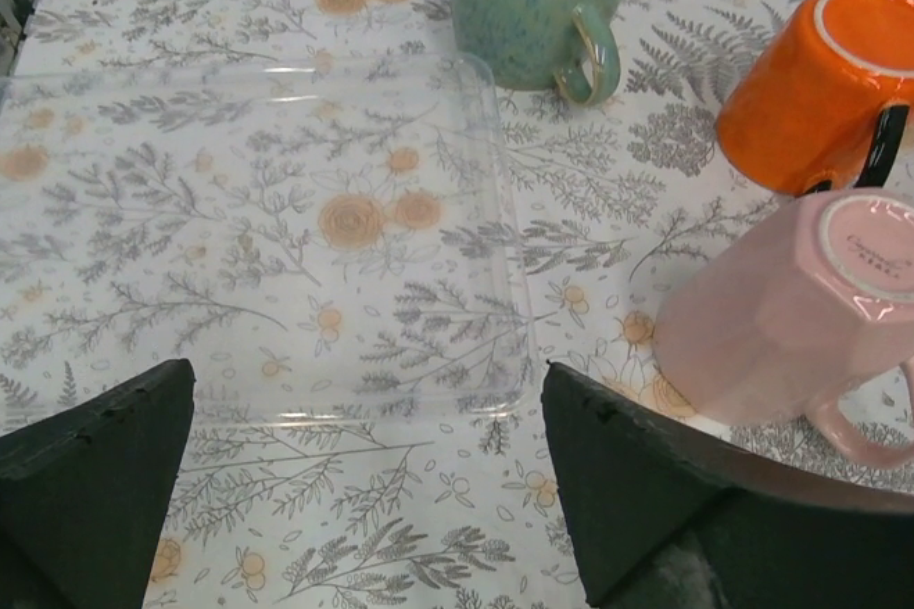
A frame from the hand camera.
Prompt: how much to nudge the hand left or right for the pink mug located at [820, 305]
No need to be exact. Tell me briefly.
Response: 7 inches to the right, more or less.

Prompt: i need the depth for the pink mug located at [820, 305]
No need to be exact. Tell me briefly.
Response: About 9 inches.

